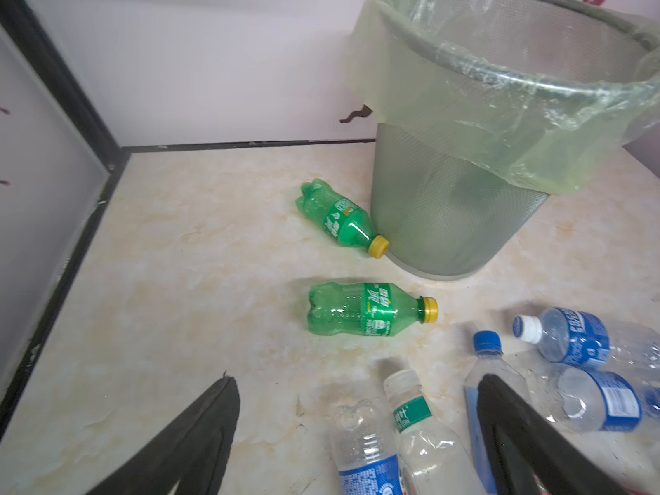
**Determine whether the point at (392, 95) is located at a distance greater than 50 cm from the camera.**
no

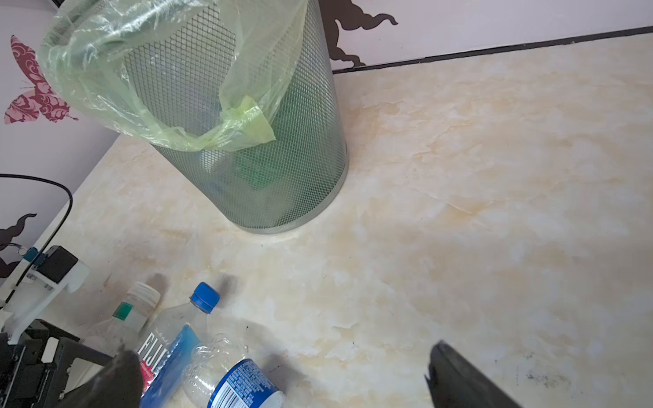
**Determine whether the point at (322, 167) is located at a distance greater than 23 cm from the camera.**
yes

